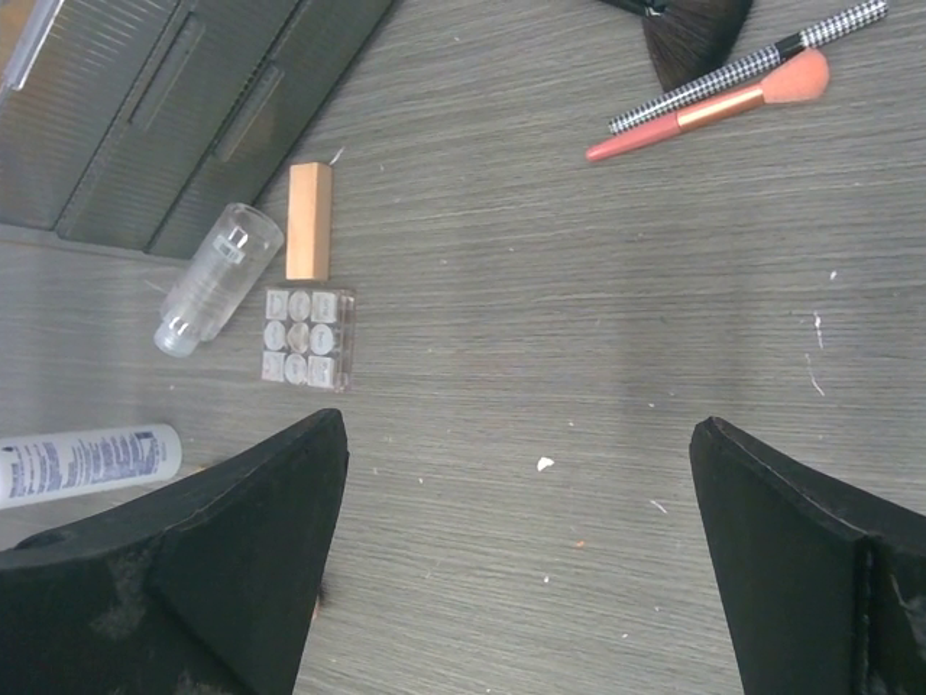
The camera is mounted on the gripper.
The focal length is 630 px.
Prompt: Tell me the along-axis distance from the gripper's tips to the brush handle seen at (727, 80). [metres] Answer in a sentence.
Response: Looking down the gripper's axis, the fingertips are behind the brush handle seen at (727, 80) by 0.208 m.

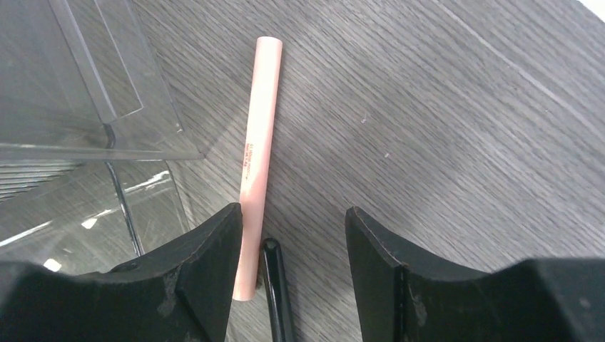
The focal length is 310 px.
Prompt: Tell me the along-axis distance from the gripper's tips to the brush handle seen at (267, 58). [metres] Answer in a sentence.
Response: Looking down the gripper's axis, the fingertips are behind the brush handle seen at (267, 58) by 0.056 m.

